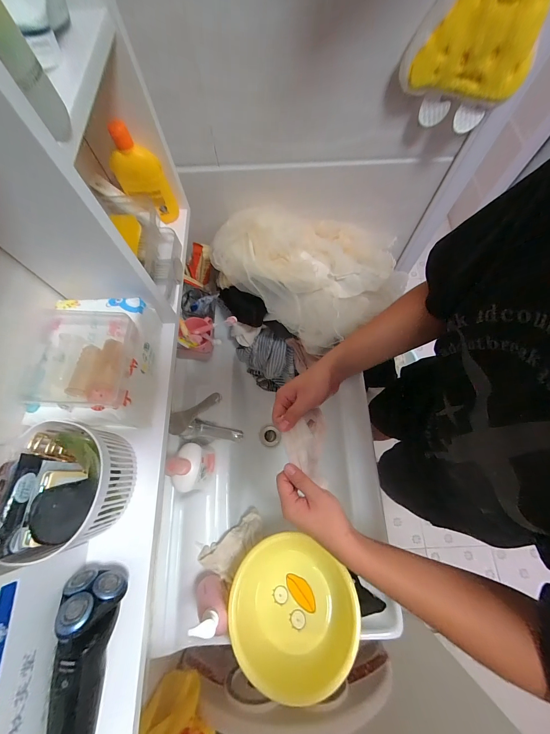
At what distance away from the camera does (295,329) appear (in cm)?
61.2

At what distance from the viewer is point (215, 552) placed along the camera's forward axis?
59.4 cm

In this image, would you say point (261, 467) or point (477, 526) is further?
point (261, 467)

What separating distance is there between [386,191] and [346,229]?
0.330ft

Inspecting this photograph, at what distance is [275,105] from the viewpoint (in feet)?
1.363

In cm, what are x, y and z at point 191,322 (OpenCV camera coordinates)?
(-20.0, -10.6, 66.5)

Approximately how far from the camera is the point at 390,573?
340mm

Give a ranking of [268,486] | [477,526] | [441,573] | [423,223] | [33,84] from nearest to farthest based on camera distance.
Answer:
[33,84] → [441,573] → [477,526] → [423,223] → [268,486]

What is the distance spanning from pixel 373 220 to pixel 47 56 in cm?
55.5

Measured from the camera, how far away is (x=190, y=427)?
55.7 cm

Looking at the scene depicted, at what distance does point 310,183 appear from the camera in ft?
1.759

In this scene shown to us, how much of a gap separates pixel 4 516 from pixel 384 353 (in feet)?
1.589

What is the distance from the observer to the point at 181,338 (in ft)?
1.975

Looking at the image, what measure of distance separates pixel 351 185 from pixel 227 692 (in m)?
1.011

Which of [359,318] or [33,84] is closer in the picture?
[33,84]

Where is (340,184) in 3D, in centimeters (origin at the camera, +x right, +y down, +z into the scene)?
(12.7, -35.3, 53.6)

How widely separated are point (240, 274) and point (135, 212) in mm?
215

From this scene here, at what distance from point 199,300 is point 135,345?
1.237 feet

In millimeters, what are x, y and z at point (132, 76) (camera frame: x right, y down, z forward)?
(-168, -343, 327)

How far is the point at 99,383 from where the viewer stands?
0.929 ft

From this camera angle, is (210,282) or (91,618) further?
(210,282)

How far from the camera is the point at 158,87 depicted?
0.394 m

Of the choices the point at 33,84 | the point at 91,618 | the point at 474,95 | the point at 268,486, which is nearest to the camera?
the point at 33,84
